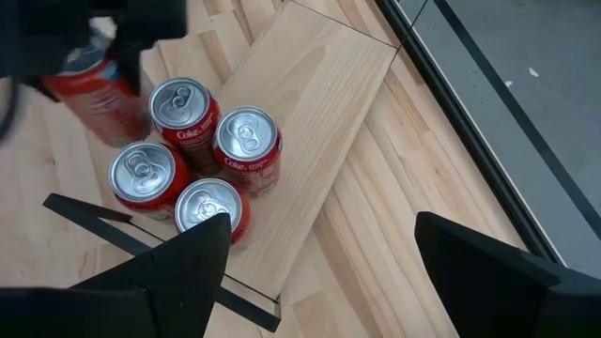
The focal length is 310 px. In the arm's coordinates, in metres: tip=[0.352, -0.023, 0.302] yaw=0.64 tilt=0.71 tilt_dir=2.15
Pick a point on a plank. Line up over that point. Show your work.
Plank: pixel (310, 73)
Spot straight below the gripper: (294, 267)
Error right in the image ≈ 0.019 m
Error up in the image ≈ 0.268 m
Image right, in the arm's axes = (cos(yaw), sin(yaw)) = (cos(0.64), sin(0.64)) = (0.802, 0.597)
Image up, in the arm's axes = (-sin(yaw), cos(yaw)) = (-0.597, 0.802)
Move = error right * image right + error up * image up = 0.019 * (0.802, 0.597) + 0.268 * (-0.597, 0.802) = (-0.145, 0.226) m
New position = tip + move = (0.352, -0.023) + (-0.145, 0.226) = (0.207, 0.203) m
Length of the move = sqrt((-0.145)^2 + 0.226^2) = 0.269 m
Already lined up (within 0.02 m)? 0.269 >= 0.02, so no
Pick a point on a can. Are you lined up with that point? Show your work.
Can: pixel (247, 145)
Spot straight below the gripper: (294, 267)
Error right in the image ≈ -0.050 m
Error up in the image ≈ 0.096 m
Image right, in the arm's axes = (cos(yaw), sin(yaw)) = (cos(0.64), sin(0.64)) = (0.802, 0.597)
Image up, in the arm's axes = (-sin(yaw), cos(yaw)) = (-0.597, 0.802)
Move = error right * image right + error up * image up = -0.050 * (0.802, 0.597) + 0.096 * (-0.597, 0.802) = (-0.097, 0.047) m
New position = tip + move = (0.352, -0.023) + (-0.097, 0.047) = (0.255, 0.024) m
Length of the move = sqrt((-0.097)^2 + 0.047^2) = 0.108 m
Lined up (within 0.02 m)? 0.108 >= 0.02, so no
